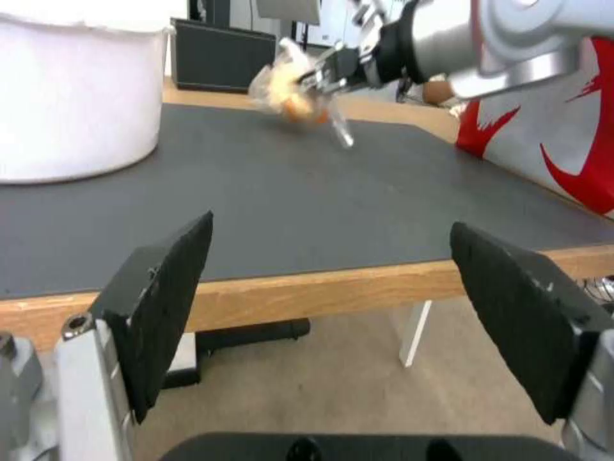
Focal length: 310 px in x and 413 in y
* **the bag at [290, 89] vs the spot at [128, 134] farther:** bag at [290, 89]
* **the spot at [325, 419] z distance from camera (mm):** 1063
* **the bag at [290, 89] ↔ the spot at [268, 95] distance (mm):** 33
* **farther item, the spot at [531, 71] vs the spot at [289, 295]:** spot at [531, 71]
